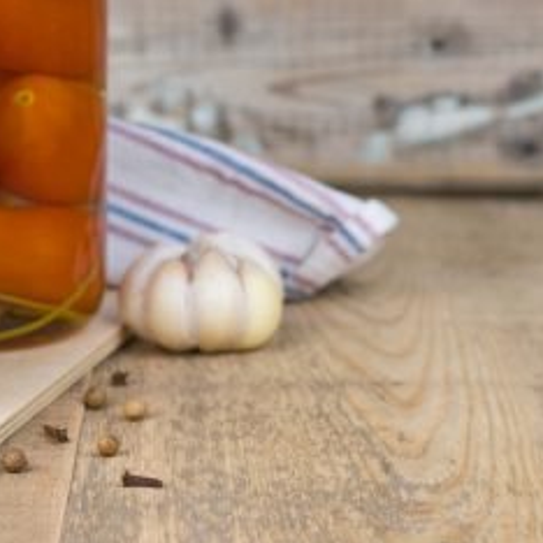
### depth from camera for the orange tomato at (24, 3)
1.099 m or so.

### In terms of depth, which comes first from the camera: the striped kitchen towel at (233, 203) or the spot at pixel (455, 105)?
The striped kitchen towel at (233, 203) is nearer the lens.

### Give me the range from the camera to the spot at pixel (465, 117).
Looks like 1.445 m.

